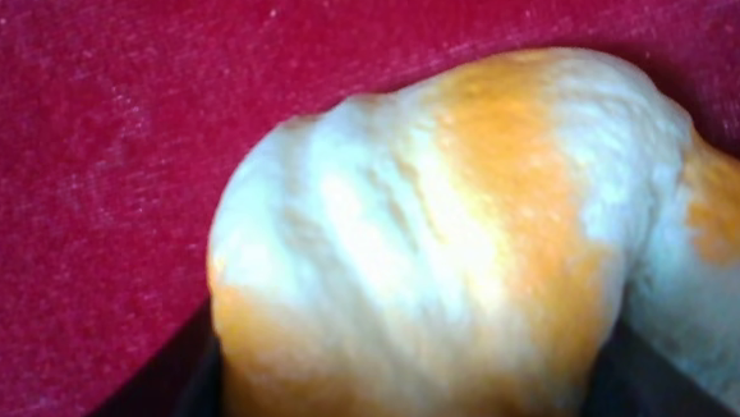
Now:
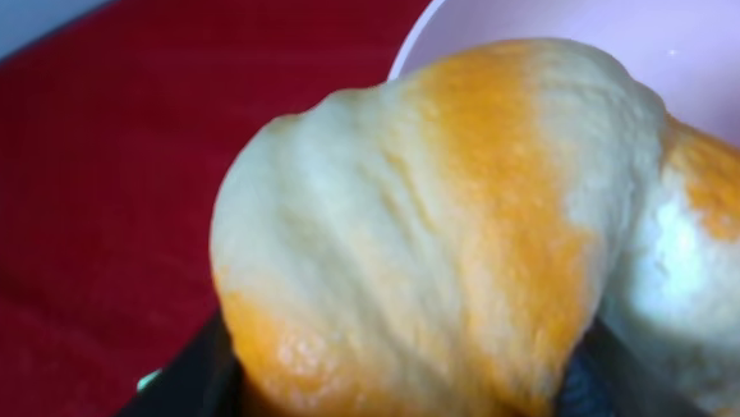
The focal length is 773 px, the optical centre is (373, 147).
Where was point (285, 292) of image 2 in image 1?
moved
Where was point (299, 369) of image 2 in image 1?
moved
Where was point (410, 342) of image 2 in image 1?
moved
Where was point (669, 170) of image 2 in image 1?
moved
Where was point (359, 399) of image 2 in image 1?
moved
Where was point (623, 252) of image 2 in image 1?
moved
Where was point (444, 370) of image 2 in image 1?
moved
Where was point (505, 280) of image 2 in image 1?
moved
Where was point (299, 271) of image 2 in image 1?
moved
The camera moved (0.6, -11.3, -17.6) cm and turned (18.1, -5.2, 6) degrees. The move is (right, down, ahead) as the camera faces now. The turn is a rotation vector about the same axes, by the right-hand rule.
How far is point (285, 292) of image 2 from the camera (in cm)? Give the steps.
Same point in image 1: it moved, so can't triangulate
Depth ≈ 9.1 cm
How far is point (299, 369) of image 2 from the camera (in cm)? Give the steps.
Same point in image 1: it moved, so can't triangulate
Depth ≈ 8.8 cm
